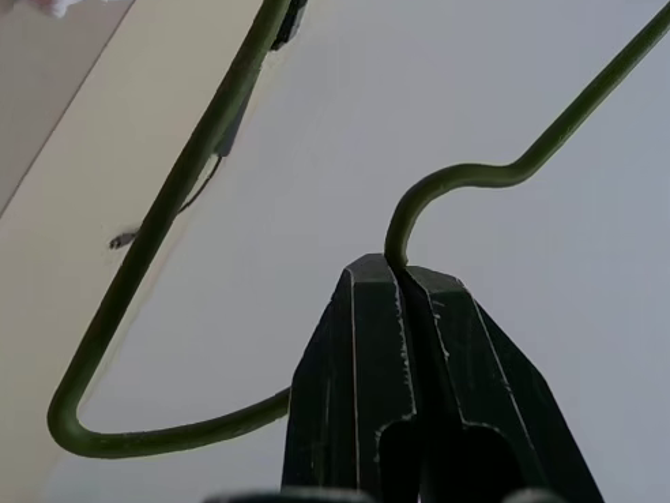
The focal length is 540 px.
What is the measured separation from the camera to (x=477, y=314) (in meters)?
0.072

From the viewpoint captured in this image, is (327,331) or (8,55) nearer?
(327,331)

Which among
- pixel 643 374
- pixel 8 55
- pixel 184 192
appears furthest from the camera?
pixel 643 374

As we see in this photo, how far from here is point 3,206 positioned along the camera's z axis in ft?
0.975

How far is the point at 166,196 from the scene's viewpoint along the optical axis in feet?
0.300

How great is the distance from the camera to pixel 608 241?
2.091 feet

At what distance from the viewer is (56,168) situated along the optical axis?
12.95 inches

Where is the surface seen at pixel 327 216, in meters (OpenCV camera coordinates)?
(-0.009, -0.046, 0.686)

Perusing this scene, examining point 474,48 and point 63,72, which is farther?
point 474,48

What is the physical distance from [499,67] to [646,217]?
0.269 m

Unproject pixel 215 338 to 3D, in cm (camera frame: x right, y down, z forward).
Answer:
(-14.7, 10.8, 67.5)

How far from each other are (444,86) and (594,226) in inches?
10.26

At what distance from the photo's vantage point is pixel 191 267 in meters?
0.679

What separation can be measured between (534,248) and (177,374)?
1.508 ft

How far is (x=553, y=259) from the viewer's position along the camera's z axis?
2.082 ft

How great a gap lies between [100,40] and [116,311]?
0.262 metres

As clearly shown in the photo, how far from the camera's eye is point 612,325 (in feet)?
2.071

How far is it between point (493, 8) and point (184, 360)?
2.009 ft

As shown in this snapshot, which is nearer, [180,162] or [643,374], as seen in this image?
[180,162]

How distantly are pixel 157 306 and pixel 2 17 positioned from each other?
1.600 ft

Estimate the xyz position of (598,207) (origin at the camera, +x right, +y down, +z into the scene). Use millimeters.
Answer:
(321, -53, 640)

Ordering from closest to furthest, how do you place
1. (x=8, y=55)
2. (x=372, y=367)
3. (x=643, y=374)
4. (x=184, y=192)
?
(x=372, y=367) → (x=184, y=192) → (x=8, y=55) → (x=643, y=374)

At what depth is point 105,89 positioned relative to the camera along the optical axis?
33.3 cm
